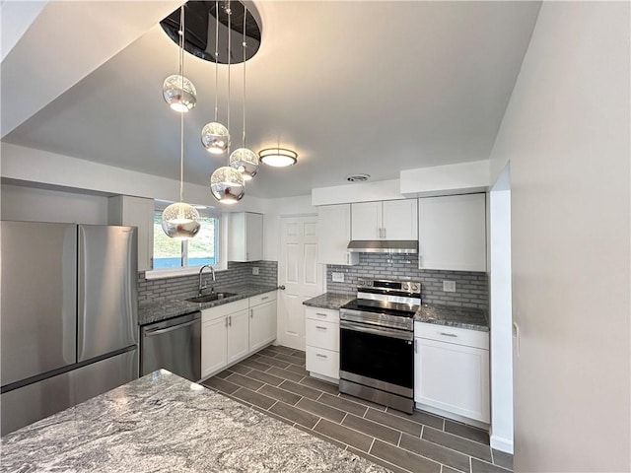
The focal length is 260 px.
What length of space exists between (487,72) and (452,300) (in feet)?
7.86

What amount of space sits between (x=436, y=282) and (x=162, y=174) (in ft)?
10.8

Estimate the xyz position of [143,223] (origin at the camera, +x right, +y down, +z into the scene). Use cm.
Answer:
(-180, -14, 270)

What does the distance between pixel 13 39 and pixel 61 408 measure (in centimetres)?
233

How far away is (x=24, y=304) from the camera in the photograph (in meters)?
1.70

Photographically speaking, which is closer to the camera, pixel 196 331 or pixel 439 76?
pixel 439 76

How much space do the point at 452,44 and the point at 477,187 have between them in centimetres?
175

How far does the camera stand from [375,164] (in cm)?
242

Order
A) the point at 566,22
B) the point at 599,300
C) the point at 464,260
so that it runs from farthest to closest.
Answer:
the point at 464,260 → the point at 566,22 → the point at 599,300

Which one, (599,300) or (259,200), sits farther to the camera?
(259,200)

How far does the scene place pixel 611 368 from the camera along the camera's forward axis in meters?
0.47

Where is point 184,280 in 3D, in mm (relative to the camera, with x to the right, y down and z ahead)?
(-1740, 584, 3432)

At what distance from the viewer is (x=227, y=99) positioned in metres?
1.31

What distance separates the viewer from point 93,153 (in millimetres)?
2119

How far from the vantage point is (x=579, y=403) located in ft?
1.97

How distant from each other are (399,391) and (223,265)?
2967 millimetres

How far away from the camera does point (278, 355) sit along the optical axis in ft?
12.5

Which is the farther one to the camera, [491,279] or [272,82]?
[491,279]

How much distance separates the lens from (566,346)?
0.67m

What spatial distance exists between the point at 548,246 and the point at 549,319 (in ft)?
0.74

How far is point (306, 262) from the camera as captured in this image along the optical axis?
3982 millimetres

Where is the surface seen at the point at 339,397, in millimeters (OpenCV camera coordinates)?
(257, 1713, 2738)

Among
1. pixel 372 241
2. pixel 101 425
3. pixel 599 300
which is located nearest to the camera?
pixel 599 300
